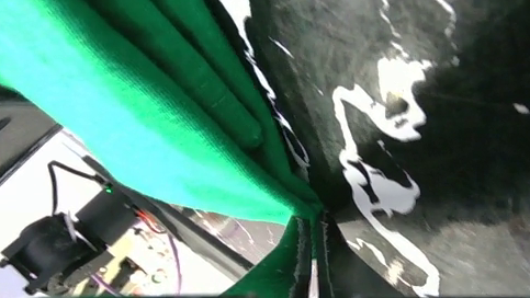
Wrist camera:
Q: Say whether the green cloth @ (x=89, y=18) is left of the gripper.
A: yes
